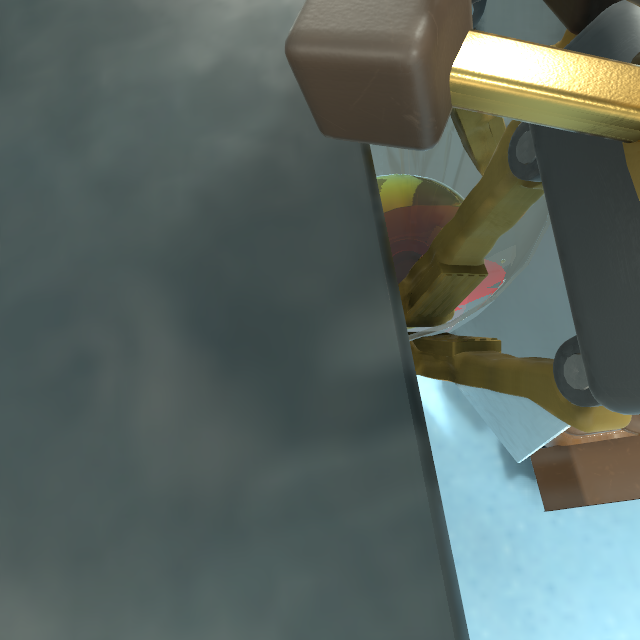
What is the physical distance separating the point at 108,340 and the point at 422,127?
4.06 inches

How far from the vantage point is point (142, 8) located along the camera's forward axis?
0.642 feet

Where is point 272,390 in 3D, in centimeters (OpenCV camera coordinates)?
(-1.2, 1.8, 13.1)

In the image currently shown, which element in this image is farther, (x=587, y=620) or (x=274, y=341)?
(x=587, y=620)

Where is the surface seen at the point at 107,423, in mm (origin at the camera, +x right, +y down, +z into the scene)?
(-55, 27, 136)

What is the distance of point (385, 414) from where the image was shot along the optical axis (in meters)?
0.123

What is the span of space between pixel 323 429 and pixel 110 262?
0.082m

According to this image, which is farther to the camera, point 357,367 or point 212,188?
point 212,188

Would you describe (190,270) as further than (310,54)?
Yes

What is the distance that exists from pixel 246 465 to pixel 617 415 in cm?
9.7

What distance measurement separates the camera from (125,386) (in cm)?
13.9

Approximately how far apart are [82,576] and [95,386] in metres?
0.046

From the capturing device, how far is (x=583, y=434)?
2.275 feet

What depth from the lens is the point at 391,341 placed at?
0.425 feet

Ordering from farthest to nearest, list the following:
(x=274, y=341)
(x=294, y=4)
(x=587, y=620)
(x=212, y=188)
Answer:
1. (x=587, y=620)
2. (x=294, y=4)
3. (x=212, y=188)
4. (x=274, y=341)

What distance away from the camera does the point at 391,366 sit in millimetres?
127

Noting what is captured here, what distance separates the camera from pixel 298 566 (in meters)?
0.114

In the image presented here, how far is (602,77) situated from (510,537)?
88.0cm

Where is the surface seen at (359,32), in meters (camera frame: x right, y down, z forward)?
(0.006, -0.042, 0.077)

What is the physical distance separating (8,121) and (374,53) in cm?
16.6

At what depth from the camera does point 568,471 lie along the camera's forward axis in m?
0.746

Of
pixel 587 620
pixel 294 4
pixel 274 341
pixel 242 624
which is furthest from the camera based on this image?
pixel 587 620

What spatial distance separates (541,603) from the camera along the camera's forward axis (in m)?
0.794
